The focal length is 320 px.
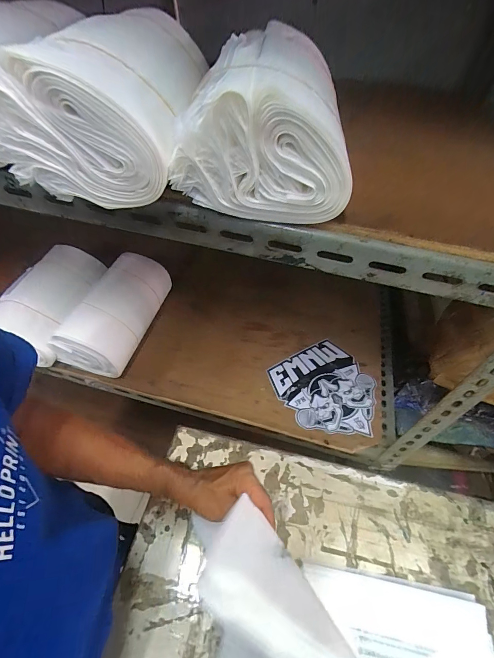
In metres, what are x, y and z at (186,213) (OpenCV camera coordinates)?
(-0.060, -0.114, 0.321)

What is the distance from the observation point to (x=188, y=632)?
43.1 centimetres

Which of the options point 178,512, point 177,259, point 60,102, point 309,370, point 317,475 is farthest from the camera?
point 177,259

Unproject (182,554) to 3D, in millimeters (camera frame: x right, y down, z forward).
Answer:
(-96, 336, 484)

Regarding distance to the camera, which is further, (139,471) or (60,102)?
(139,471)

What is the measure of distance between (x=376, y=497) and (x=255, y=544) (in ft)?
1.017

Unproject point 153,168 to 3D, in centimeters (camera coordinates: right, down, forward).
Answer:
(-7.9, -13.5, 27.2)

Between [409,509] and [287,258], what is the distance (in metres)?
0.490

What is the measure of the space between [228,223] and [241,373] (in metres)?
0.391

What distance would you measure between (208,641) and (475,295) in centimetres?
52.9

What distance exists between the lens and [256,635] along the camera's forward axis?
26.1cm

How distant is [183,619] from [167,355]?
0.419m

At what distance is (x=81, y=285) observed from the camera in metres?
0.634

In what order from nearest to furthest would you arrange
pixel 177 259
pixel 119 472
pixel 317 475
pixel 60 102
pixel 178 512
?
pixel 60 102
pixel 119 472
pixel 178 512
pixel 317 475
pixel 177 259

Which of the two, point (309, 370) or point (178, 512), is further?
point (309, 370)

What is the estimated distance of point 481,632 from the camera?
0.439m

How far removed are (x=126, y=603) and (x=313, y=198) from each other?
22.10 inches

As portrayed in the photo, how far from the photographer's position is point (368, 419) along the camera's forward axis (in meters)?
0.603

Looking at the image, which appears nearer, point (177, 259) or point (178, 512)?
point (178, 512)

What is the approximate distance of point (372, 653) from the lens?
1.389 ft

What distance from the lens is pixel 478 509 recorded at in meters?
0.550

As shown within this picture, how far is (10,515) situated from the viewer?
0.627 feet

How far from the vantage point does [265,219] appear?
0.303 metres
